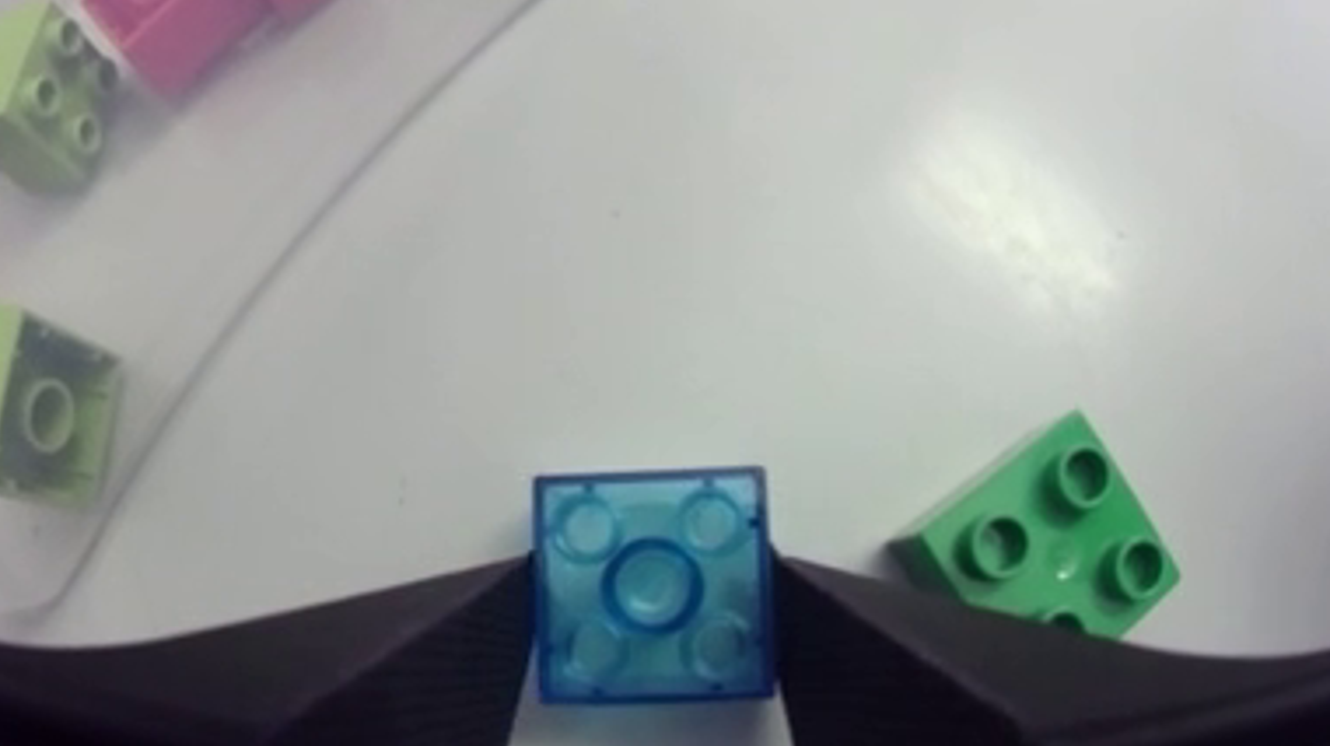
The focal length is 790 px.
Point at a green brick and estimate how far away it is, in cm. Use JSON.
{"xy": [33, 383], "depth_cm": 10.5}
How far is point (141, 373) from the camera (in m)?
0.133
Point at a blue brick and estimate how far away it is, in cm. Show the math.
Location: (656, 593)
Opposite edges: (649, 475), (657, 699)
Size in the image = √((657 - 649)² + (699 - 475)²) = 224 px
Physical size ≈ 2.8 cm
Depth = focal length · physical size / size in the image = 790 · 2.8 / 224 = 9.9 cm
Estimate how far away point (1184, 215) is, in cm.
13.0
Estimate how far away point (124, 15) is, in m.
0.131
